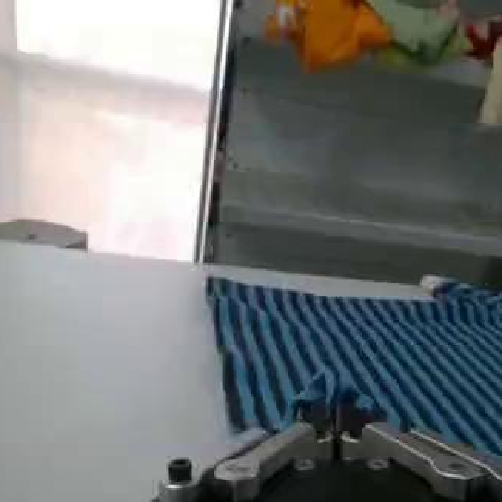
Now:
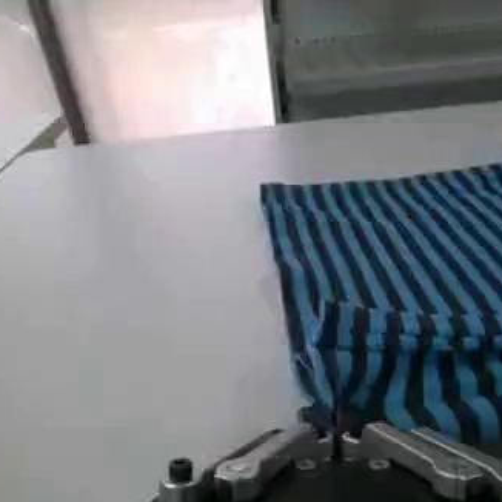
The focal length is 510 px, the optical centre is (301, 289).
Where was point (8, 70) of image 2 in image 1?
out of view
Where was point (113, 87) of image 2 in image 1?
[25, 159]
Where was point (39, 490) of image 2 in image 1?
out of view
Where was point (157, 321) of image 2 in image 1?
out of view
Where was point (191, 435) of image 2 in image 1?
out of view
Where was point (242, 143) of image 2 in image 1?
[158, 279]
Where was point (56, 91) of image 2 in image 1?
out of view
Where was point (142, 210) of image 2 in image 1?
out of view
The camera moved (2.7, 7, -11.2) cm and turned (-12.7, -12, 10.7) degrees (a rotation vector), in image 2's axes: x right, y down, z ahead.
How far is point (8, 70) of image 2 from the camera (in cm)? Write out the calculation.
In image 1: out of view, so can't triangulate
Depth ≈ 162.0 cm
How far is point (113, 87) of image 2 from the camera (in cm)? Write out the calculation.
In image 1: (25, 159)
Lens distortion: small
Without the rotation = (25, 159) rotated by (12.7, 12, -10.7) degrees = (108, 93)
Shift in y = 93 − 87 = 6 px, too small to triangulate
Depth ≈ 165.8 cm
